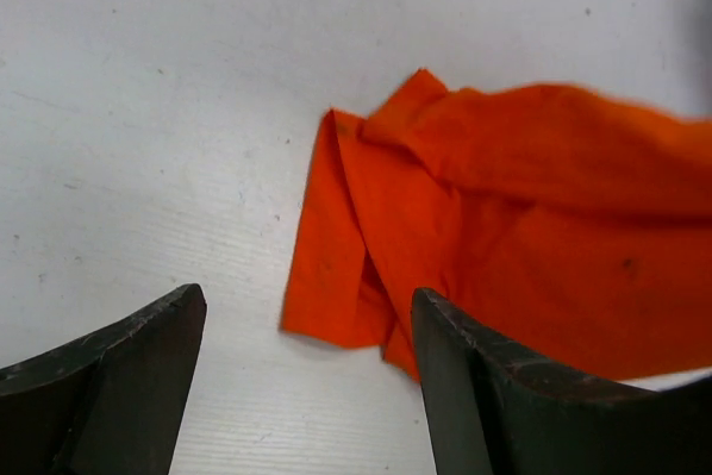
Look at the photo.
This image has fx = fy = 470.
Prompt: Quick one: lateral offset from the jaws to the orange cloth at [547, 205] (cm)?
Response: 16.0 to the right

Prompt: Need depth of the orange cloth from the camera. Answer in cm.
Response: 32.2

